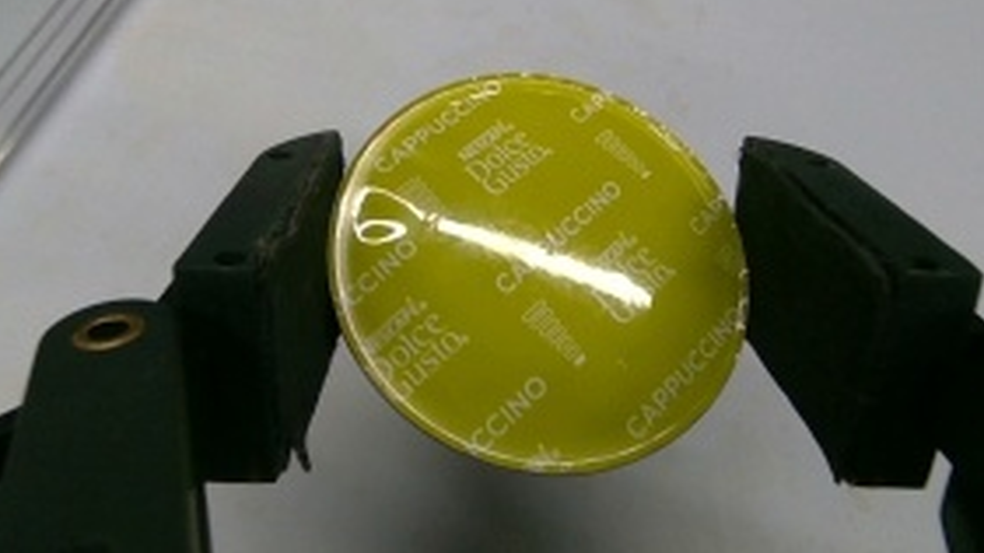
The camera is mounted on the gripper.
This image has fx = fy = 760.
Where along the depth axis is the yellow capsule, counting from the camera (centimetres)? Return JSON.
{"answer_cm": 8.5}

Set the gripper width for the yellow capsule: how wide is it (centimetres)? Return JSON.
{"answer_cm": 4.7}

